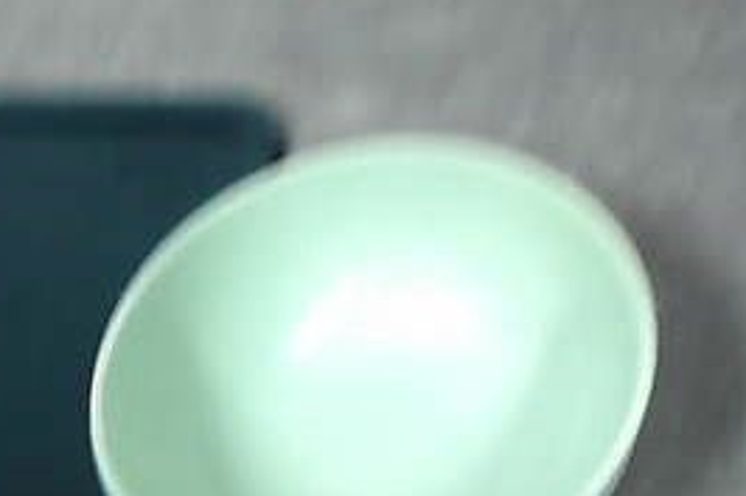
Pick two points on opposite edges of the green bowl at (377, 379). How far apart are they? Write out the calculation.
True span ≈ 13.5 cm
Edge pixels: (93, 383), (652, 383)
Apparent span = 652 - 93 = 559 px
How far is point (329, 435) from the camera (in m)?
0.363
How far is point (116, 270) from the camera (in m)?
0.417
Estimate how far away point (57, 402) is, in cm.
39.4
